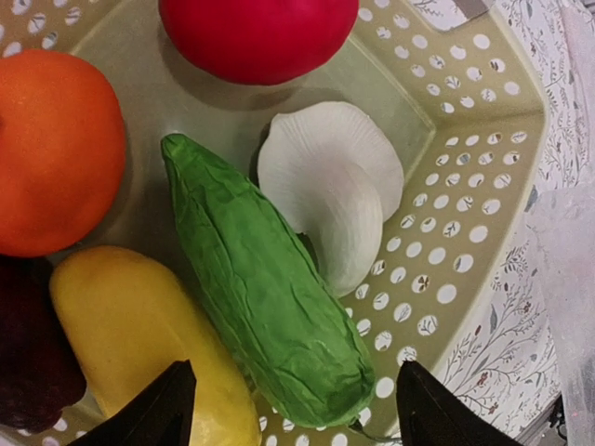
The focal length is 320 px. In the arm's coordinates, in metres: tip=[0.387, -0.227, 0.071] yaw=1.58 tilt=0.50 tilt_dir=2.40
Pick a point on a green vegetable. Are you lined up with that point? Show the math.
Green vegetable: at (271, 308)
Where the gripper would land: (295, 379)
Offset right in the picture ≈ -0.006 m
Offset up in the picture ≈ 0.023 m
Picture right, in the arm's axes = (cos(yaw), sin(yaw)) = (cos(1.58), sin(1.58)) = (-0.009, 1.000)
Picture up, in the arm's axes = (-sin(yaw), cos(yaw)) = (-1.000, -0.009)
Move = offset right * picture right + offset up * picture up = -0.006 * (-0.009, 1.000) + 0.023 * (-1.000, -0.009) = (-0.023, -0.006) m
Goal = tip + move = (0.387, -0.227) + (-0.023, -0.006) = (0.364, -0.233) m
Length of the move = sqrt((-0.023)^2 + (-0.006)^2) = 0.024 m
Lined up (within 0.02 m)? 0.024 >= 0.02, so no
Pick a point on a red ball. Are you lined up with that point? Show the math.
Red ball: at (253, 42)
Where the gripper would land: (295, 379)
Offset right in the picture ≈ -0.009 m
Offset up in the picture ≈ 0.111 m
Picture right, in the arm's axes = (cos(yaw), sin(yaw)) = (cos(1.58), sin(1.58)) = (-0.009, 1.000)
Picture up, in the arm's axes = (-sin(yaw), cos(yaw)) = (-1.000, -0.009)
Move = offset right * picture right + offset up * picture up = -0.009 * (-0.009, 1.000) + 0.111 * (-1.000, -0.009) = (-0.111, -0.010) m
Goal = tip + move = (0.387, -0.227) + (-0.111, -0.010) = (0.276, -0.237) m
Length of the move = sqrt((-0.111)^2 + (-0.010)^2) = 0.111 m
Lined up (within 0.02 m)? 0.111 >= 0.02, so no
